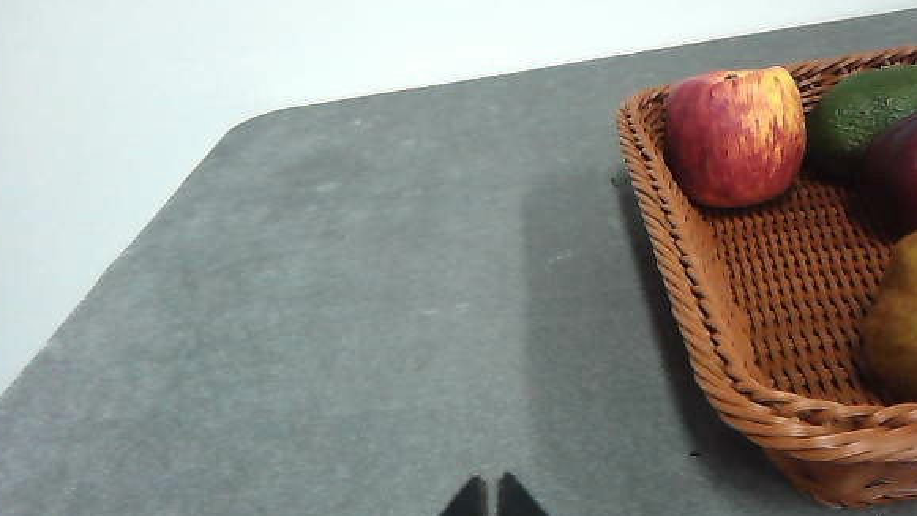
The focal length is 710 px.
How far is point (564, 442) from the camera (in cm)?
28.6
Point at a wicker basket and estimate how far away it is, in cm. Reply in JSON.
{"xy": [771, 283], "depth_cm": 33.2}
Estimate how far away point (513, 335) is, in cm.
34.9
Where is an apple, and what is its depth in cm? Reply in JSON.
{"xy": [736, 122], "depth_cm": 35.2}
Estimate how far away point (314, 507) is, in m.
0.279
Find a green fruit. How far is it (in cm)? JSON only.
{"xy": [868, 101], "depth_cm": 36.5}
